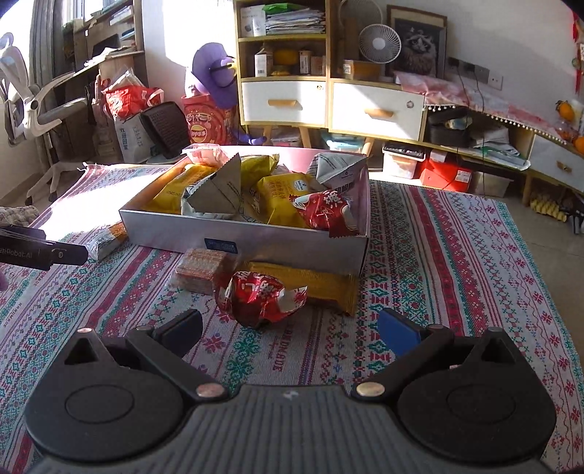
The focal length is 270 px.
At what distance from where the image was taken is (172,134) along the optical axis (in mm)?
1278

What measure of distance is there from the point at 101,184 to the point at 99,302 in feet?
1.043

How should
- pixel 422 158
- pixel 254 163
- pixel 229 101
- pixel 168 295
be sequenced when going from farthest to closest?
pixel 229 101
pixel 422 158
pixel 254 163
pixel 168 295

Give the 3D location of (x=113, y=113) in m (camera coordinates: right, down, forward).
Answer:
(-0.991, -0.755, 1.156)

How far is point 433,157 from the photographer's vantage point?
98.4 centimetres

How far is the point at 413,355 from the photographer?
2.74 inches

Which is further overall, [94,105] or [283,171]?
[94,105]

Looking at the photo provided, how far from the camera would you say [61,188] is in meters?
1.166

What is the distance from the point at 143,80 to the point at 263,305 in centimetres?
181.8

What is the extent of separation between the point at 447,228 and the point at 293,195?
19.1 centimetres

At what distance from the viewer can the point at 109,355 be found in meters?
0.063

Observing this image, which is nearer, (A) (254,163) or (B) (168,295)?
(B) (168,295)

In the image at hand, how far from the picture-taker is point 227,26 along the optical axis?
101.6cm

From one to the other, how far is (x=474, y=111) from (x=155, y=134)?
58.27 inches

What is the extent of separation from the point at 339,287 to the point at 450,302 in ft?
0.334

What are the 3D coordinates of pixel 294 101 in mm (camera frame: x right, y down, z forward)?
(17, -592, 991)

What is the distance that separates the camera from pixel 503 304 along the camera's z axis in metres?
0.195

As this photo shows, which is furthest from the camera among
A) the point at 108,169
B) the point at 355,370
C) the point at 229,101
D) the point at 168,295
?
the point at 229,101

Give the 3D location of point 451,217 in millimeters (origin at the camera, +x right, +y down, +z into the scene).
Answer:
(211, -40, 308)

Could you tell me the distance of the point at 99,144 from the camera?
1.353 meters

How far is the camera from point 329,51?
2.713ft

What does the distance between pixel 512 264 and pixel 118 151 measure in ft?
5.963

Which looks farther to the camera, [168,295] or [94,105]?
[94,105]
